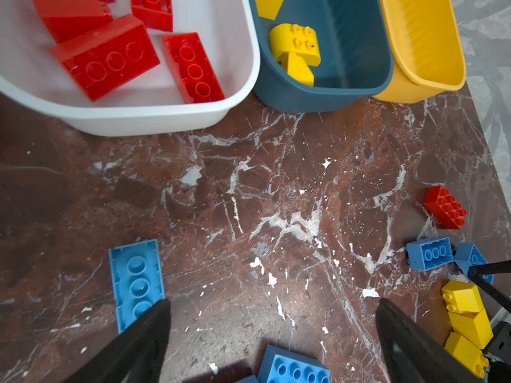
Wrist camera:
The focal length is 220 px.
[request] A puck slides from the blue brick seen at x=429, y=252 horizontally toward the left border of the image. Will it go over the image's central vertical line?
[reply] Yes
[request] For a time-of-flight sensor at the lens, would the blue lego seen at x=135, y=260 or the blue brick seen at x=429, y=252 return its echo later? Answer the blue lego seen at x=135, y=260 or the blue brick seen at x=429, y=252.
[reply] The blue brick
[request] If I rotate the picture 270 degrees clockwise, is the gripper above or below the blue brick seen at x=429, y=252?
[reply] Below
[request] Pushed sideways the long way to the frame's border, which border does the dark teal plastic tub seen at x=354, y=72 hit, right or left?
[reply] Left
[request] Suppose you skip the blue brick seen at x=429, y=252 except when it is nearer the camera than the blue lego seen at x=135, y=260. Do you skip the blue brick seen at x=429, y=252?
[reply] Yes
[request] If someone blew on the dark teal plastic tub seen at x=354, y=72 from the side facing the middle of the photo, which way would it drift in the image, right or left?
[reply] Right
